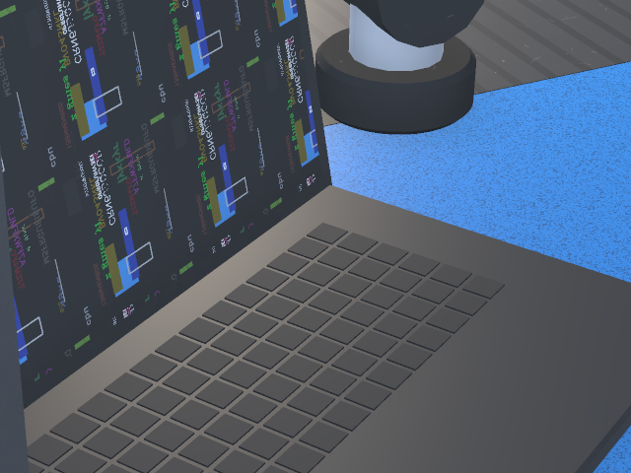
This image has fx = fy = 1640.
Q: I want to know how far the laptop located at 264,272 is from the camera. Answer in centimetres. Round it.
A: Roughly 85 cm
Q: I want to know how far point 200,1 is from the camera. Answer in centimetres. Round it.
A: Roughly 81 cm
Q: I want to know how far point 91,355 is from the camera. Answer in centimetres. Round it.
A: Roughly 78 cm
